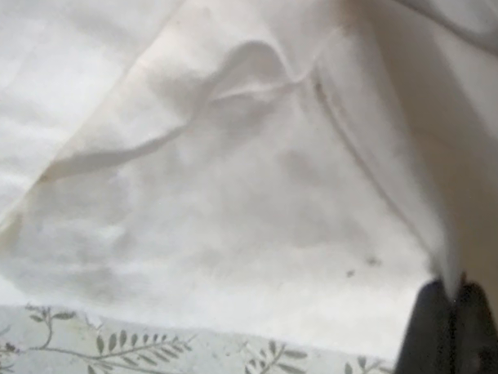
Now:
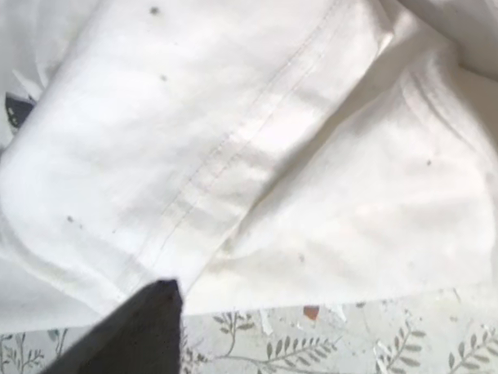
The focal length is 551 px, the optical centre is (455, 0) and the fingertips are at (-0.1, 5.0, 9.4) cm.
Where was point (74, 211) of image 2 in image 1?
out of view
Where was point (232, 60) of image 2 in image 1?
out of view
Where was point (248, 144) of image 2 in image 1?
[7, 93]
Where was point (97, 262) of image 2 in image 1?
out of view
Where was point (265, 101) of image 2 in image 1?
[18, 30]
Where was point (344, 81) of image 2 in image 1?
[152, 2]
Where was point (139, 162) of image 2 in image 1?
out of view
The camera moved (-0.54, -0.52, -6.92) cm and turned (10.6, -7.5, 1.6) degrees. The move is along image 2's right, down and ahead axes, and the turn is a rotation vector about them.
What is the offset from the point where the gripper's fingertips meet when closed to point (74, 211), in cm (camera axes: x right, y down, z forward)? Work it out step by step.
In image 1: out of view, so can't triangulate
Depth by eye ≈ 20.4 cm
Right of the camera ≈ -14.1 cm
Down from the camera ≈ 7.3 cm
Offset = (right, down, depth) − fingertips = (-14.1, 7.3, 20.4) − (-0.1, 5.0, 9.4) = (-14.0, 2.3, 11.0) cm
Would the fingertips close on that exact spot? no
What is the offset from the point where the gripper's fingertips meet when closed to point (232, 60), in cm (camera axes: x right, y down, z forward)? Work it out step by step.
In image 1: out of view, so can't triangulate
Depth by eye ≈ 18.1 cm
Right of the camera ≈ -7.3 cm
Down from the camera ≈ 1.8 cm
Offset = (right, down, depth) − fingertips = (-7.3, 1.8, 18.1) − (-0.1, 5.0, 9.4) = (-7.2, -3.2, 8.7) cm
Would the fingertips close on that exact spot? no
